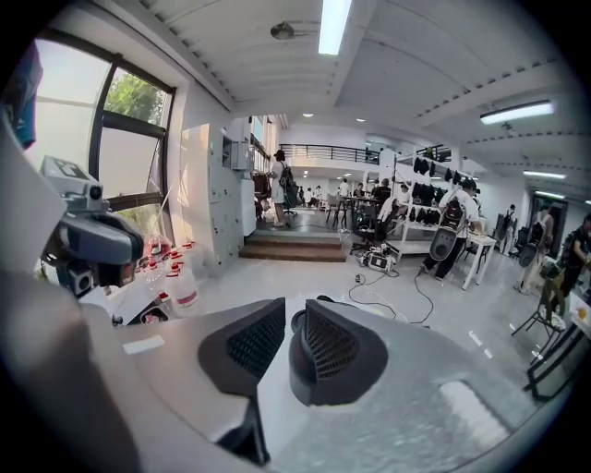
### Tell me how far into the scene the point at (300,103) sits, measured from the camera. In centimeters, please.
196.0 cm

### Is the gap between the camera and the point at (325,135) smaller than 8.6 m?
Yes

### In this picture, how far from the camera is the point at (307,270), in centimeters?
193.2 cm

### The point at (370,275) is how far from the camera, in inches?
69.5 in

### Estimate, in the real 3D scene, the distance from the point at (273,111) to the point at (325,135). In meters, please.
2.428 m

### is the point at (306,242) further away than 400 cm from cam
No

